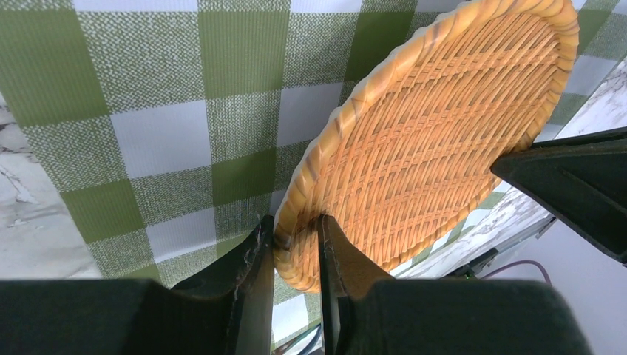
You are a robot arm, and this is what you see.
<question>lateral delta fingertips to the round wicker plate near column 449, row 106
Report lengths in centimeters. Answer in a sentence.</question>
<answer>The lateral offset of the round wicker plate near column 449, row 106 from the gripper fingertips is 7 centimeters to the right.</answer>
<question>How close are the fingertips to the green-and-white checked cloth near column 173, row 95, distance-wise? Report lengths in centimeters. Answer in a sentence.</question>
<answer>Measured at the fingertips, my distance to the green-and-white checked cloth near column 173, row 95 is 8 centimeters.</answer>
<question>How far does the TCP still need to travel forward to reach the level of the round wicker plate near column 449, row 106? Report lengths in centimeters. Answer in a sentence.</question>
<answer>Projected onto the approach axis, the distance from the fingertips to the round wicker plate near column 449, row 106 comes to 3 centimeters.</answer>
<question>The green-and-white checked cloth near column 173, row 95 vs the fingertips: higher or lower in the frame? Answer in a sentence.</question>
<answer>In the frame, the green-and-white checked cloth near column 173, row 95 appears higher than the fingertips.</answer>
